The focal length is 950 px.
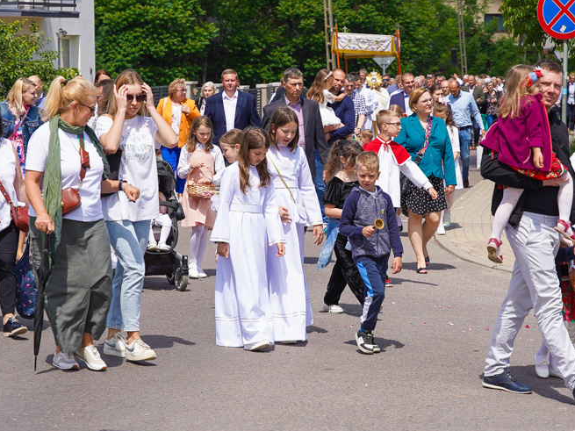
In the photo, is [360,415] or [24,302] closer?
[360,415]

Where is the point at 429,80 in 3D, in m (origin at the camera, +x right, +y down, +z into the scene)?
(4.25, -4.04, 28.19)

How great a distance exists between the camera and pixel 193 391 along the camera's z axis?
593cm

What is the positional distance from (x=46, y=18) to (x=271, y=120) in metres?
27.2

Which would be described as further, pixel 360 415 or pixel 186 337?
pixel 186 337

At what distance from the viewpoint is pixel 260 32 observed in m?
65.5

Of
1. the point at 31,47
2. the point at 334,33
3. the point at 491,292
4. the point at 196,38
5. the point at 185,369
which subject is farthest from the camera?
the point at 196,38

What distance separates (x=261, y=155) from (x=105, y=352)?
183cm

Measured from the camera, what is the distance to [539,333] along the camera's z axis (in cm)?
765

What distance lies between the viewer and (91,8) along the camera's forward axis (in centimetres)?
3529

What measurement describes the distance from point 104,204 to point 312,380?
1852mm

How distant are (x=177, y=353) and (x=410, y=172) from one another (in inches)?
154

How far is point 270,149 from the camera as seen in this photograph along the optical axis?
7.69m

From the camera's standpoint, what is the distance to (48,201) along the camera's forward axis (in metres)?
6.03

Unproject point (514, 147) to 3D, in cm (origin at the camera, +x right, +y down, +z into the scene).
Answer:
(134, -40, 555)

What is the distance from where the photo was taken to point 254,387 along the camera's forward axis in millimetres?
6008

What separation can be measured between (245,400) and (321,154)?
19.4ft

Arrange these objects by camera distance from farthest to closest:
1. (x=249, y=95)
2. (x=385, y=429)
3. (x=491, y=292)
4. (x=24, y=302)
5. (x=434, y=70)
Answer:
1. (x=434, y=70)
2. (x=249, y=95)
3. (x=491, y=292)
4. (x=24, y=302)
5. (x=385, y=429)

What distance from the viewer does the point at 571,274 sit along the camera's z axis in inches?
242

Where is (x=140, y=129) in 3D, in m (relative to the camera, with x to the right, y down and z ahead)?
(-1.06, -0.62, 6.86)

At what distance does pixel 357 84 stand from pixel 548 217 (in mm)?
13895

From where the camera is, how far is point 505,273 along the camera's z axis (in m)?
10.6
